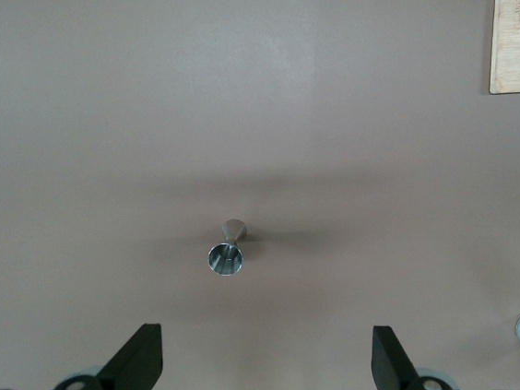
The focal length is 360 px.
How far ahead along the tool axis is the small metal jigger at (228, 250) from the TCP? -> ~32.7 centimetres
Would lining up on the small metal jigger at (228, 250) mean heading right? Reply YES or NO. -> NO
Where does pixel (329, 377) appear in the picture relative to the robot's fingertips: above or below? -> below
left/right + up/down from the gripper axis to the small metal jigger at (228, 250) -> 7.8 centimetres left, 4.2 centimetres down
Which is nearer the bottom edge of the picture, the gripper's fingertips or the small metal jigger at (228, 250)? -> the gripper's fingertips
